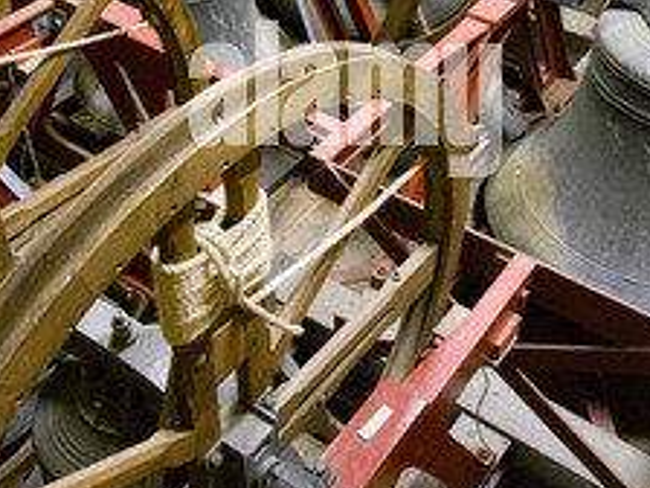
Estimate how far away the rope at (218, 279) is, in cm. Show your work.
Edge pixels: (260, 192), (298, 334)
Real size ≈ 19.4 cm
Size in the image = √((298 - 260)² + (334 - 192)²) = 147 px
Focal length ≈ 870 px
Depth = focal length · real size / size in the image = 870 · 19.4 / 147 = 114.8 cm
